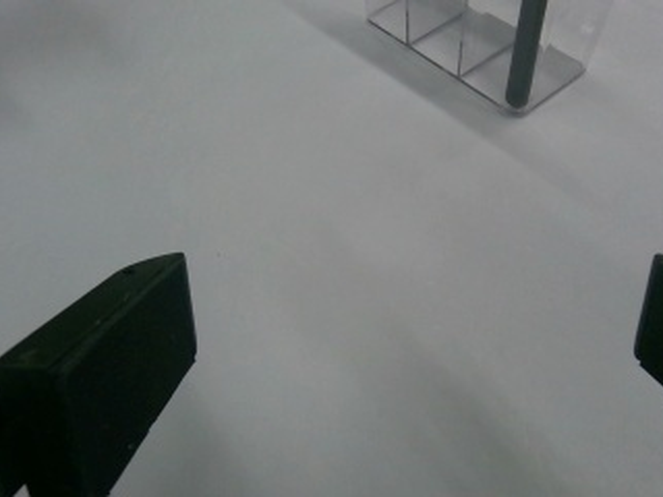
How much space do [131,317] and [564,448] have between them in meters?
0.143

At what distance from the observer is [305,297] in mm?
190

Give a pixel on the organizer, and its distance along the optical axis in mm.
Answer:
(450, 32), 242 mm

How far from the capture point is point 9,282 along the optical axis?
0.714 feet

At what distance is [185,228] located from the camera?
0.218 metres

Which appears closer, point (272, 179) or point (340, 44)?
point (272, 179)

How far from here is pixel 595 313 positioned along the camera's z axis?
0.167 meters

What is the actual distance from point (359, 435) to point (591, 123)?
18.5 cm

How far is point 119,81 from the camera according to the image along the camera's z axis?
285mm

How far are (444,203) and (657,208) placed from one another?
3.66 inches

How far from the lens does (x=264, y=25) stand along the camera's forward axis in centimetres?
29.6

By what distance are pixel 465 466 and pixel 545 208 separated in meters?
0.115

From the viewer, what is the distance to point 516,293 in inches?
6.93

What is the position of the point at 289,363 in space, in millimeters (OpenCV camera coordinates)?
(-16, 45, 177)

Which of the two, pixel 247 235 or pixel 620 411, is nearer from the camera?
pixel 620 411

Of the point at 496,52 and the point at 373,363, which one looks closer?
the point at 373,363

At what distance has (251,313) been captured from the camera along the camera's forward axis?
7.48 inches

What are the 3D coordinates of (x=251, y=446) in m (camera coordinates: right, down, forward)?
(-0.028, 0.071, 0.163)
